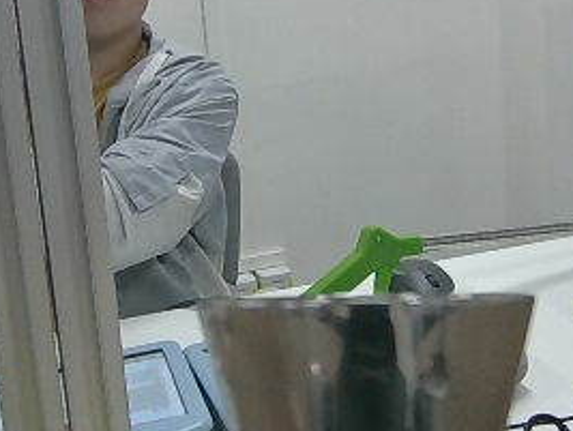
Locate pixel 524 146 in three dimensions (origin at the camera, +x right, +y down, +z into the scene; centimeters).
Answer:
(65.3, -18.9, 272.4)

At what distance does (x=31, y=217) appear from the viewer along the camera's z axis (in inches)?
19.02

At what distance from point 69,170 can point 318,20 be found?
6.938ft

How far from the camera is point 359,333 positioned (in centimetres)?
12.0

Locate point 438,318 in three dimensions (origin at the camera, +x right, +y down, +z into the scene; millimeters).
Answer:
(19, 12, 122)

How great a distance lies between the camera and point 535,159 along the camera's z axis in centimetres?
269.3

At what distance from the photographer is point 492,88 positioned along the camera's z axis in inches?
107.69

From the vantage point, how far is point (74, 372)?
50.4cm

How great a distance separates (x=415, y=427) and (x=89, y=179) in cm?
38.3

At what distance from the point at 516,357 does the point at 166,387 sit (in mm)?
850

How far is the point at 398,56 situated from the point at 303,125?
0.317m

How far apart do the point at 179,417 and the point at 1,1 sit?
51.6 cm

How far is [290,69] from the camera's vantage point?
254.1cm

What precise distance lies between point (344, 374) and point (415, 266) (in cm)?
109.8

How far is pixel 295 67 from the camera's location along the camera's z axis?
254.3cm

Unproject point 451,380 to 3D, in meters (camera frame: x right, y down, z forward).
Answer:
(0.020, 0.020, 0.124)

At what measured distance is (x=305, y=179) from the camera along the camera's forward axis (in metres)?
2.612

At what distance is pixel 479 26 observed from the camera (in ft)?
8.806
